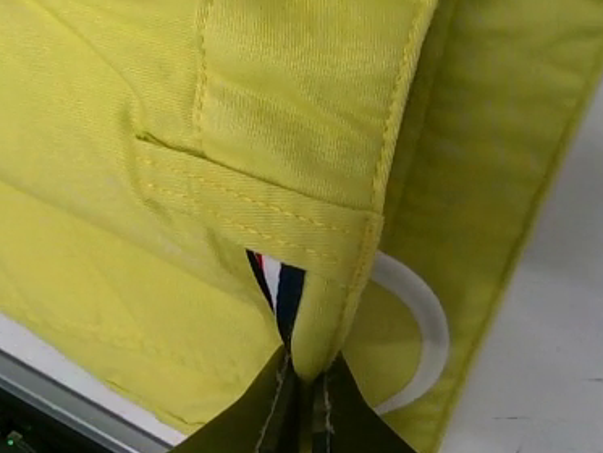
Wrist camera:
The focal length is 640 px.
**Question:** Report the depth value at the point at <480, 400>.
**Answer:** 19.9 cm

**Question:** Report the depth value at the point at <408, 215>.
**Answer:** 17.5 cm

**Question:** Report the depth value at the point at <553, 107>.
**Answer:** 14.9 cm

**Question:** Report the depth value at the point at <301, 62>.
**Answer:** 11.8 cm

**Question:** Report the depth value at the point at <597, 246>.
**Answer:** 16.1 cm

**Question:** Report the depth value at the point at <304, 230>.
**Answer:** 12.1 cm

